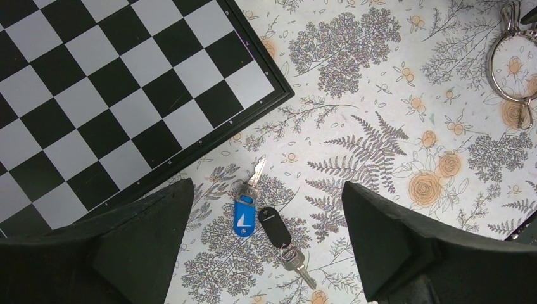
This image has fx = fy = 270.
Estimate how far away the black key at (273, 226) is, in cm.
29.5
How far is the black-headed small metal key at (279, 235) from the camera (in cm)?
30.0
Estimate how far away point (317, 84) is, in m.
0.297
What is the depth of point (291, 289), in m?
0.296
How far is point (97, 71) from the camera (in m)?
0.254
